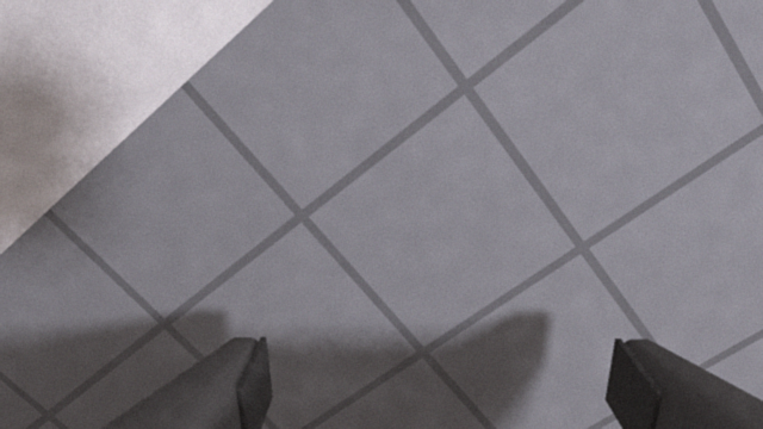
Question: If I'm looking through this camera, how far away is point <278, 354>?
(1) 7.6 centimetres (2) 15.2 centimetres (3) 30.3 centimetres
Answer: 2

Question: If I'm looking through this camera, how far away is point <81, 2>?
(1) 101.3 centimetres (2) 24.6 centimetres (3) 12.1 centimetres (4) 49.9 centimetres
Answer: 3

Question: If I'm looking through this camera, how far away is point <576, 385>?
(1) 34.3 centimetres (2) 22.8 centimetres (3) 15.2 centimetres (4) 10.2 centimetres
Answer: 3

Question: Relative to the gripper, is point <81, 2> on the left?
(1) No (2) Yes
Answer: 2

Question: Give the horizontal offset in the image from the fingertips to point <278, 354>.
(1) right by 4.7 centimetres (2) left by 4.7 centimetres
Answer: 2

